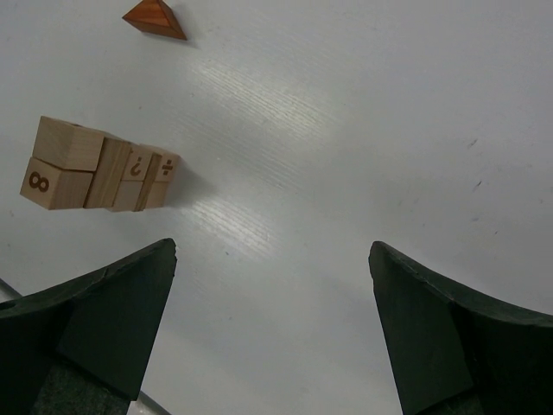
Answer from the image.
If I widen the canvas only on the side where the wood block tower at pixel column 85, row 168 lies relative to the gripper, do I extend the left or right edge? Return JSON.
Answer:
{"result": "left"}
Which direction of camera yaw, right or left, would take the wood block tower farther from the middle of the image? Return JSON.
Answer:
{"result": "right"}
